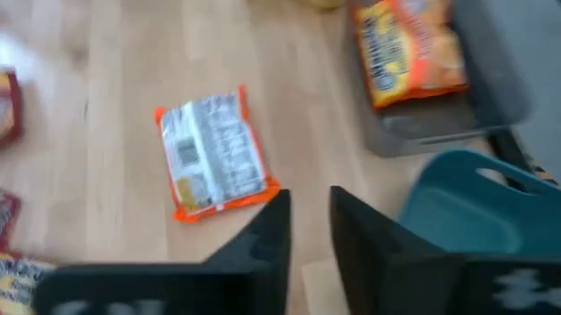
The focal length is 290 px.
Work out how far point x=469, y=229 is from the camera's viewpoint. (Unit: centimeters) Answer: 30.6 cm
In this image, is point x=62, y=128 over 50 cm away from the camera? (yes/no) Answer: no
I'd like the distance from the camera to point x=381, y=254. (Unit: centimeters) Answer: 6.1 cm
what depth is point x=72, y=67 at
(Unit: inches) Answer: 15.9 in
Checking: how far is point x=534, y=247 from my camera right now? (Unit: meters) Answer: 0.282 m
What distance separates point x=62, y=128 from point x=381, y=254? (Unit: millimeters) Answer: 441 mm
